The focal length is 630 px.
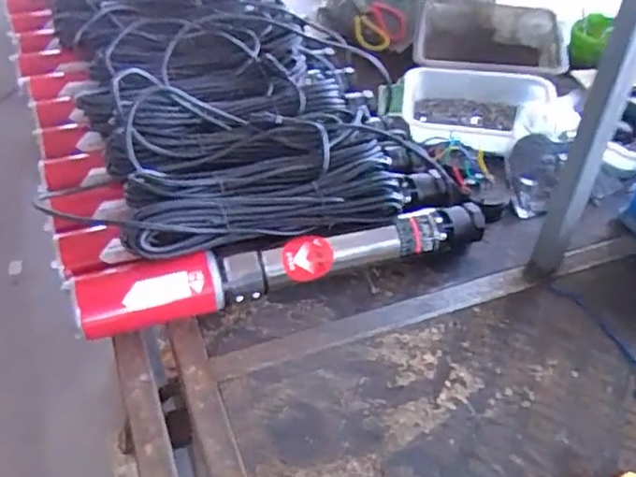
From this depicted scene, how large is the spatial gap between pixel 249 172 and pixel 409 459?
1.336 ft

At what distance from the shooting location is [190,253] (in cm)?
74.1

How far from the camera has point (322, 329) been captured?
78.2 cm

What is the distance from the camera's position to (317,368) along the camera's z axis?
0.739 meters

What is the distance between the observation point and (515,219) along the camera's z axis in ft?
3.093

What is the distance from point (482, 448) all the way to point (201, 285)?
14.09 inches

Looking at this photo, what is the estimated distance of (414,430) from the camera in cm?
69.0

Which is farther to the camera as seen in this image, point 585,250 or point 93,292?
point 585,250

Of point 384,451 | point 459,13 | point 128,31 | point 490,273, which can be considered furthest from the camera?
point 459,13

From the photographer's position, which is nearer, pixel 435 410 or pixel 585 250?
pixel 435 410

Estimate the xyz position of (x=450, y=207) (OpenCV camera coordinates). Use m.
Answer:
(0.183, -0.043, 0.874)

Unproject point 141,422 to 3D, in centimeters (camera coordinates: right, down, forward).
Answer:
(-19.0, 19.8, 68.0)

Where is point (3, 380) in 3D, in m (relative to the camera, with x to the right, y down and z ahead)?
(-0.931, 0.419, 1.869)

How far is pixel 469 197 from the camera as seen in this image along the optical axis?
35.81 inches

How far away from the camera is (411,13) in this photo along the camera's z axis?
128.4 centimetres

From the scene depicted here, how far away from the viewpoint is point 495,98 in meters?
1.134

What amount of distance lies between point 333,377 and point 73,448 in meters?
1.321

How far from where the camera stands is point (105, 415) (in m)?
1.835

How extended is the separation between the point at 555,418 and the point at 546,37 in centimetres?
86.6

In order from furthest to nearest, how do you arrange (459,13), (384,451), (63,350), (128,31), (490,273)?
(63,350) > (459,13) > (128,31) > (490,273) > (384,451)

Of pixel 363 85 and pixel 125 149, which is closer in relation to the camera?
pixel 125 149

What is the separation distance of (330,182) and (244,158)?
0.129 metres

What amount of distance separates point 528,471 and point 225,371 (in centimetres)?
34.7
